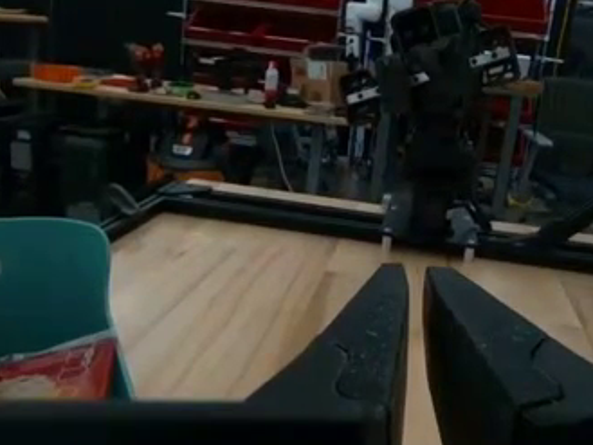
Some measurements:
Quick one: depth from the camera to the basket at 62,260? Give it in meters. 0.411 m
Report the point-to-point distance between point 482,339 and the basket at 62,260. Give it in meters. 0.382 m
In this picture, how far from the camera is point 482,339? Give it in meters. 0.073 m
